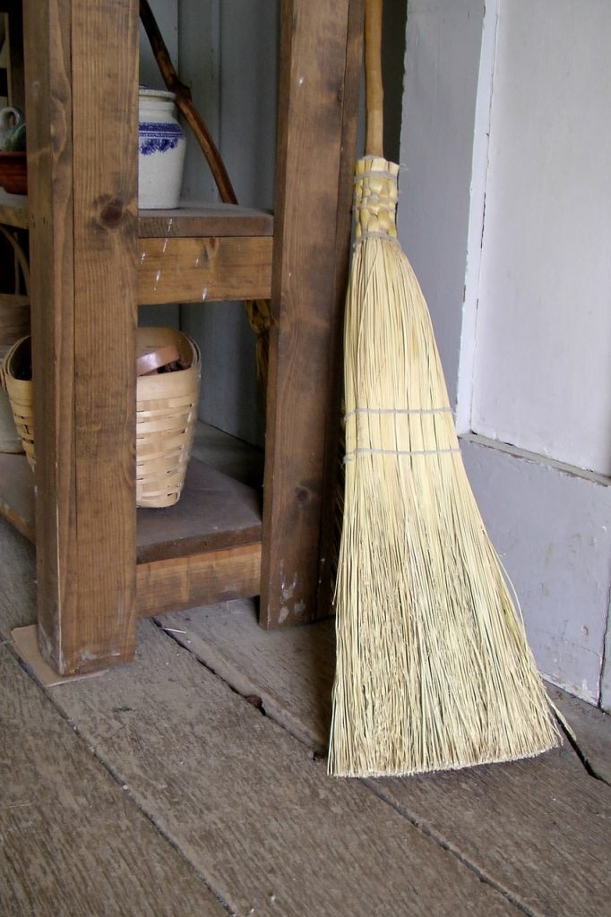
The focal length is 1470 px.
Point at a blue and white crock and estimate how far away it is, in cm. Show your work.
Location: (159, 150)
Edge pixels: (157, 89), (160, 208)
Apparent size = sqrt((160 - 157)**2 + (208 - 89)**2) = 119 px
Actual size ~ 13.1 cm
Distance from the camera = focal length * actual size / apparent size = 1470 * 13.1 / 119 = 161.8 cm
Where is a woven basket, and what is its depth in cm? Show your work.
Location: (165, 420)
Edge pixels: (158, 506), (173, 330)
Apparent size = sqrt((173 - 158)**2 + (506 - 330)**2) = 177 px
Actual size ~ 20.3 cm
Distance from the camera = focal length * actual size / apparent size = 1470 * 20.3 / 177 = 168.6 cm
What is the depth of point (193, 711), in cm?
156.2
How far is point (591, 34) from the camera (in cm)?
151.7
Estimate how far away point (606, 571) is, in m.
1.554
